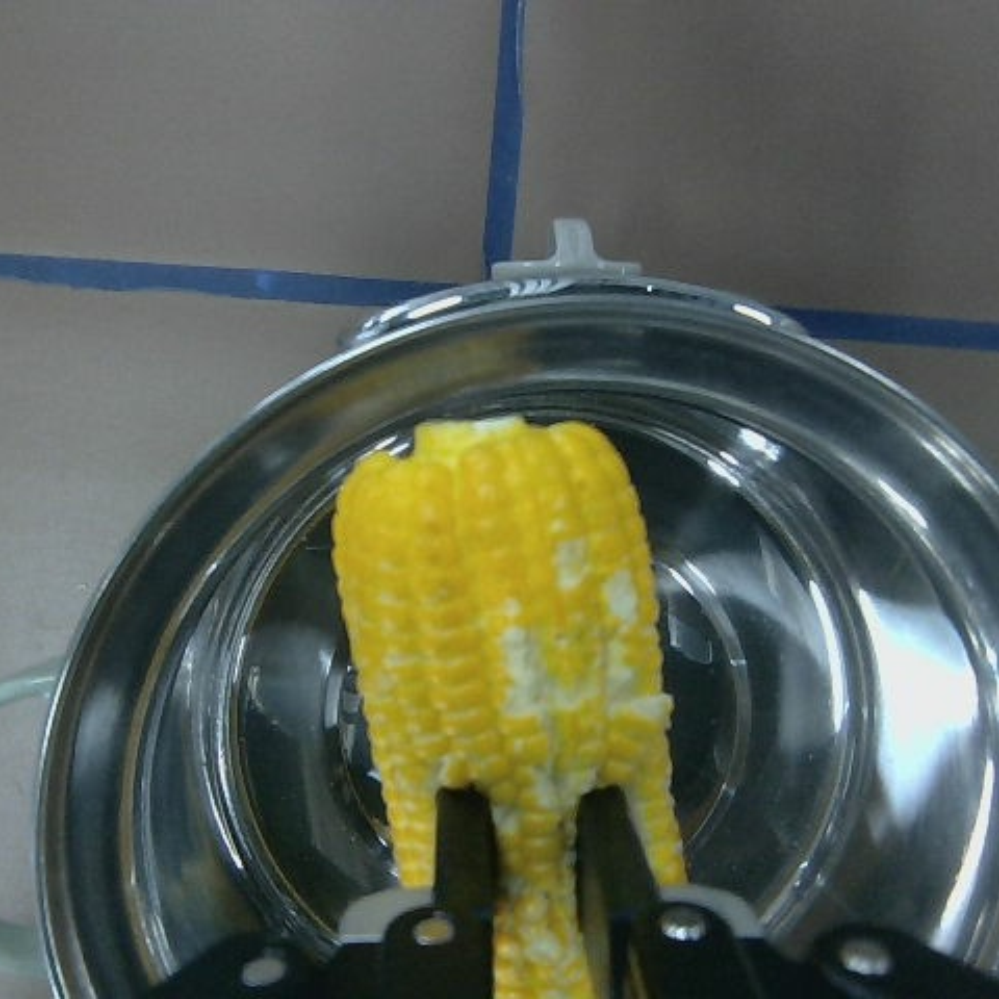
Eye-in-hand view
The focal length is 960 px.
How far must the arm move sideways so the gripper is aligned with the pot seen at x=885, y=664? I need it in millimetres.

right 99 millimetres

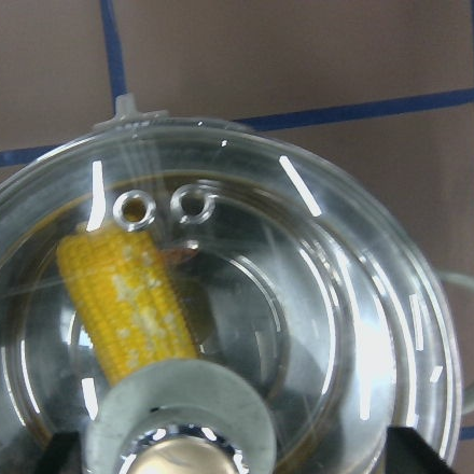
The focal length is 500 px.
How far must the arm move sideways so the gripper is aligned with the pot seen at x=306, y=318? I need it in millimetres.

right 54 millimetres

